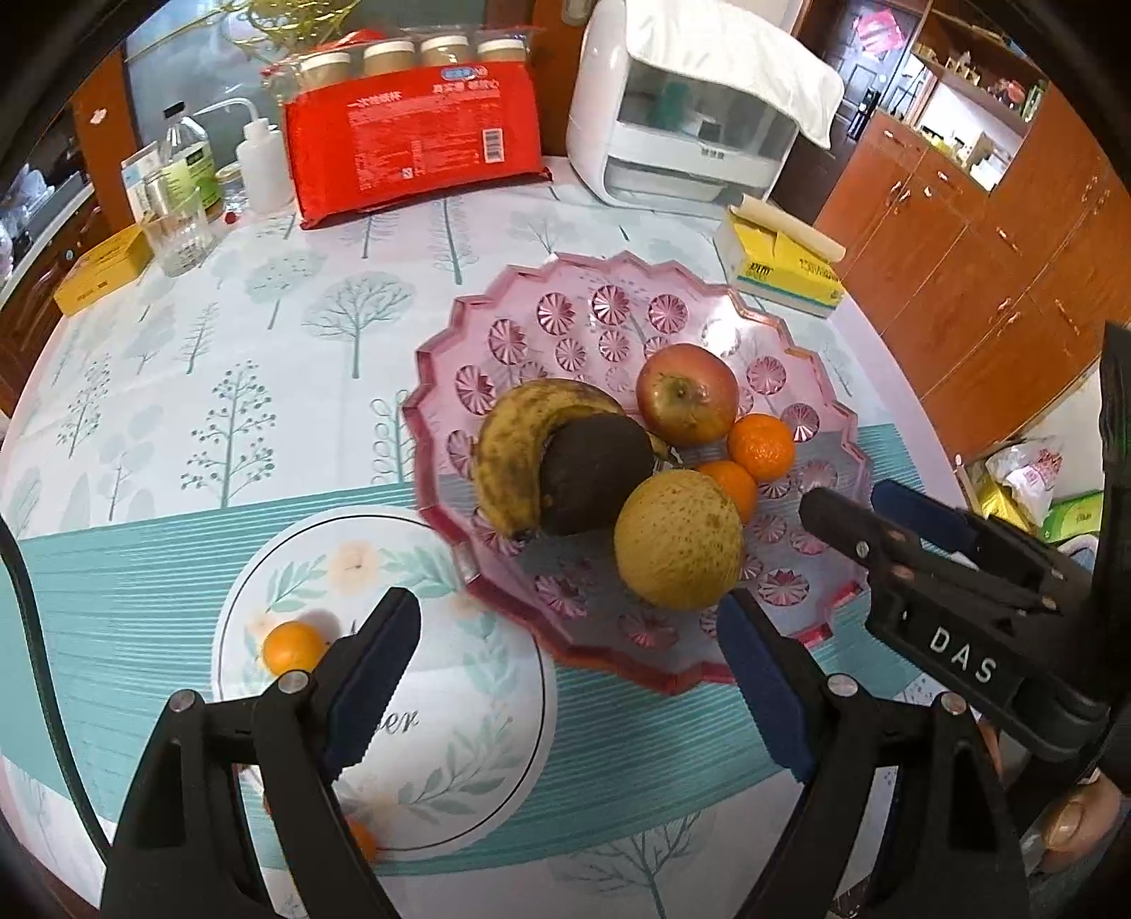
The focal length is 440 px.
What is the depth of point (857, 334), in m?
0.421
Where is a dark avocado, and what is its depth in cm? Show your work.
Pixel: (599, 457)
Edge pixels: (596, 414), (598, 528)
Size in pixels = sqrt((598 - 596)**2 + (528 - 414)**2) = 114 px
Physical size ~ 5.9 cm
Depth = focal length * physical size / size in pixels = 440 * 5.9 / 114 = 22.8 cm
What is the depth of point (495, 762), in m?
0.190
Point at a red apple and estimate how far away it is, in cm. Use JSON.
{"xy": [685, 390], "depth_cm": 24.8}
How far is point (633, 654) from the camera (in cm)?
16.4
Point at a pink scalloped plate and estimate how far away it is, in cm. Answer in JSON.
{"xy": [575, 317], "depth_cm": 28.3}
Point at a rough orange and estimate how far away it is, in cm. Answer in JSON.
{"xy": [760, 442], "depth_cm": 24.3}
